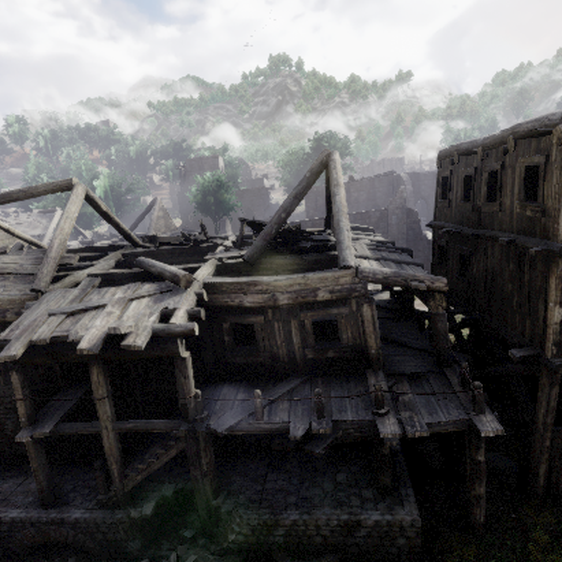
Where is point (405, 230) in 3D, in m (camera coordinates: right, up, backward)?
(8.95, 3.47, -32.95)

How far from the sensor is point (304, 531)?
10.3 m

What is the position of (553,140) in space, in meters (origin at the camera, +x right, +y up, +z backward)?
(6.21, 3.15, -10.84)

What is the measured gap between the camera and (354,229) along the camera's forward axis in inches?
896

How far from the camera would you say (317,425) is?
10390mm

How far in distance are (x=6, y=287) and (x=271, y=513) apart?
10.4m

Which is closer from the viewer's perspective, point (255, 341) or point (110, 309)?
point (110, 309)

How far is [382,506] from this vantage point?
1064 cm

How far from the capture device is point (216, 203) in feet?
162

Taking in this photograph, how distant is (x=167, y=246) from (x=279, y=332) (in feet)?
30.2

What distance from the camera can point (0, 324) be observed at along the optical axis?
13.1 m

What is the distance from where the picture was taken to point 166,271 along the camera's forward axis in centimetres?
1264

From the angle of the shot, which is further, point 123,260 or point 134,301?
point 123,260

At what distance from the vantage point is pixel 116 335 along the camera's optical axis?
33.9 ft

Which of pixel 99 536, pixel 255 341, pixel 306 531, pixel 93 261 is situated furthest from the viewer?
pixel 255 341

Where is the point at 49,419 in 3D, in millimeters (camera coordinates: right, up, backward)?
(-6349, -3806, -11321)

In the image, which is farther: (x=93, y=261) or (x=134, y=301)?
(x=93, y=261)

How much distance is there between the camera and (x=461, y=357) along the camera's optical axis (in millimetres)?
13482

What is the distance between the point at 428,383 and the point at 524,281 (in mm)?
3798

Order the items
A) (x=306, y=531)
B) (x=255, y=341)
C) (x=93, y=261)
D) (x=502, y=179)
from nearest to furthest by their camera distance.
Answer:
(x=306, y=531) → (x=502, y=179) → (x=93, y=261) → (x=255, y=341)

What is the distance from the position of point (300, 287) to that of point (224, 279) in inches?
85.2

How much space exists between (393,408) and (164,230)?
32.3 m

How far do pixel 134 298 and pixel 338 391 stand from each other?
612 centimetres
